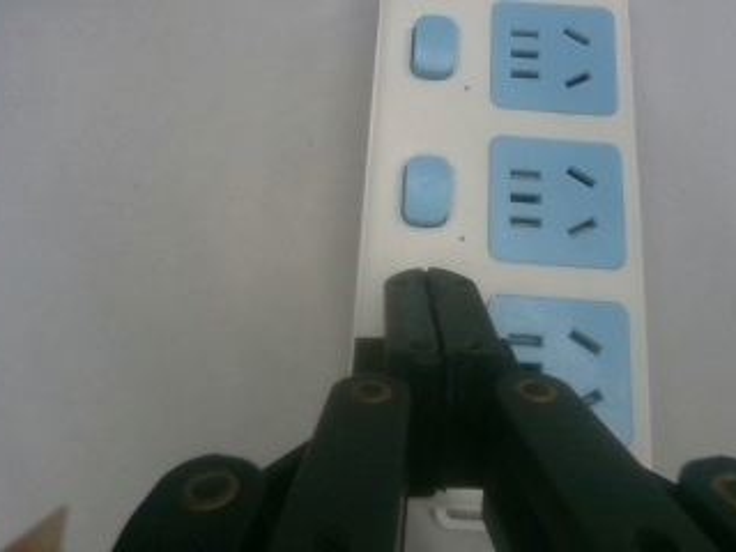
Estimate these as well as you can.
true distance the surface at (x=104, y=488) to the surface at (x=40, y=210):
0.086 metres
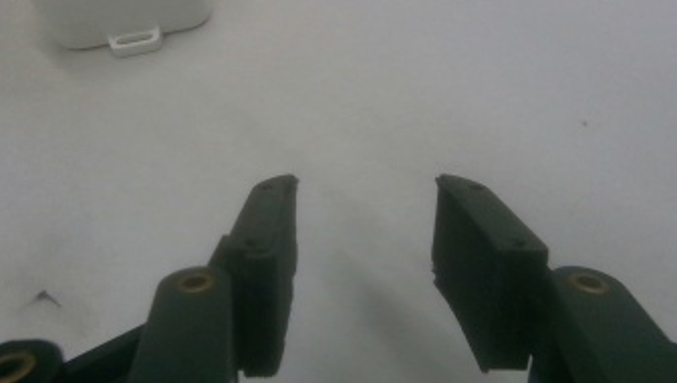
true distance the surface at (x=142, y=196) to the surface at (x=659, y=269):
0.175 metres
